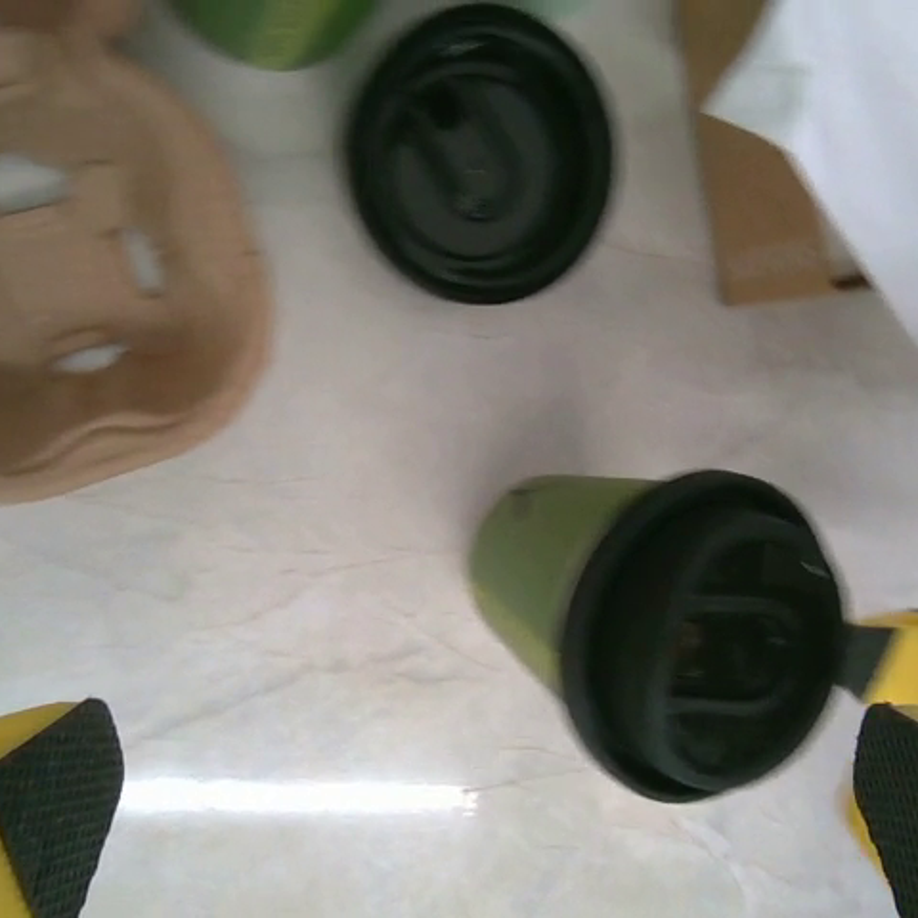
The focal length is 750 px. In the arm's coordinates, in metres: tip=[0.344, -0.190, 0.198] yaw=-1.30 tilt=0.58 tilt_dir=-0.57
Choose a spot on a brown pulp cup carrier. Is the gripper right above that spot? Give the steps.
Brown pulp cup carrier: pixel (75, 287)
Spot straight below the gripper: (253, 526)
Error right in the picture ≈ -0.050 m
Error up in the picture ≈ 0.077 m
Picture right, in the arm's axes = (cos(yaw), sin(yaw)) = (cos(-1.30), sin(-1.30)) = (0.267, -0.964)
Picture up, in the arm's axes = (-sin(yaw), cos(yaw)) = (0.964, 0.267)
Move = error right × picture right + error up × picture up = -0.050 × (0.267, -0.964) + 0.077 × (0.964, 0.267) = (0.061, 0.069) m
Goal = tip + move = (0.344, -0.190) + (0.061, 0.069) = (0.405, -0.121) m
Length of the move = √(0.061² + 0.069²) = 0.092 m
Lined up (within 0.02 m)? 0.092 ≥ 0.02, so no
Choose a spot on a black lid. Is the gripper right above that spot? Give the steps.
Black lid: pixel (479, 152)
Spot straight below the gripper: (253, 526)
Error right in the picture ≈ 0.072 m
Error up in the picture ≈ 0.125 m
Picture right, in the arm's axes = (cos(yaw), sin(yaw)) = (cos(-1.30), sin(-1.30)) = (0.267, -0.964)
Picture up, in the arm's axes = (-sin(yaw), cos(yaw)) = (0.964, 0.267)
Move = error right × picture right + error up × picture up = 0.072 × (0.267, -0.964) + 0.125 × (0.964, 0.267) = (0.140, -0.036) m
Goal = tip + move = (0.344, -0.190) + (0.140, -0.036) = (0.484, -0.226) m
Length of the move = √(0.140² + (-0.036)²) = 0.145 m
Lined up (within 0.02 m)? 0.145 ≥ 0.02, so no
